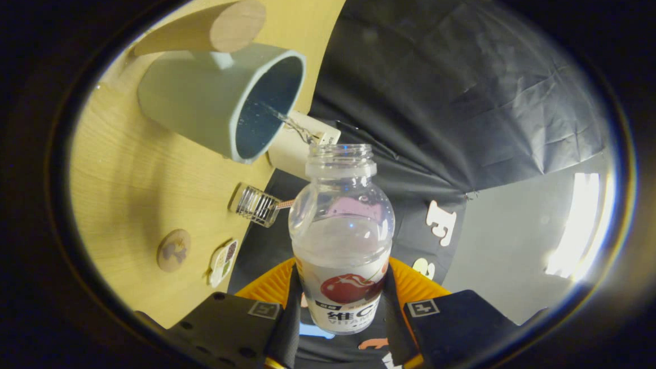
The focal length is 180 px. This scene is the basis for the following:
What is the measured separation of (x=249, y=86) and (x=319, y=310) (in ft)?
0.513

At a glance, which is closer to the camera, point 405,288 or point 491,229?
point 405,288

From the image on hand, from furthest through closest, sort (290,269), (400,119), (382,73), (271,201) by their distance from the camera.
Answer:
(400,119), (382,73), (271,201), (290,269)

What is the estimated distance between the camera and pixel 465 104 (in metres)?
0.612

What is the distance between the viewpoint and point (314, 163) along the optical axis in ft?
0.318

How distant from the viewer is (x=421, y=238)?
3.171 feet

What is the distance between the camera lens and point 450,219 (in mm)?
1096

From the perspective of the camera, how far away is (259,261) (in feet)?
2.329

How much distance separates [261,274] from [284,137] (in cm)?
66.9

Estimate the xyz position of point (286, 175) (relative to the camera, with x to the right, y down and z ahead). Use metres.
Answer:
(-0.198, -0.051, 0.871)

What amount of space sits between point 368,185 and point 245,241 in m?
0.791

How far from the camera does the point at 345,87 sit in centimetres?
79.2

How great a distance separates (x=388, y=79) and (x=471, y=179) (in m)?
0.975

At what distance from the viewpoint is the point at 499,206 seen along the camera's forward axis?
96.6cm

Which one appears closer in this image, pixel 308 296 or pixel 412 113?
pixel 308 296

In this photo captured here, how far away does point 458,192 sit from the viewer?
47.63 inches

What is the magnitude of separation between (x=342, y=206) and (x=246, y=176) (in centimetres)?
39.3

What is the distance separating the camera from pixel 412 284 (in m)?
0.087

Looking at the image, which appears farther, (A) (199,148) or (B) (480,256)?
(B) (480,256)

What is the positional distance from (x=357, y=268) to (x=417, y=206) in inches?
42.45

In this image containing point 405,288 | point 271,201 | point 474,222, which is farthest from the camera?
point 474,222

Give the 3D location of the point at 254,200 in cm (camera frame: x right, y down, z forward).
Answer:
(-17.7, 4.3, 41.7)

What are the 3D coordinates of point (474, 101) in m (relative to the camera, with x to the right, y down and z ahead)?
(0.664, -0.449, 0.570)
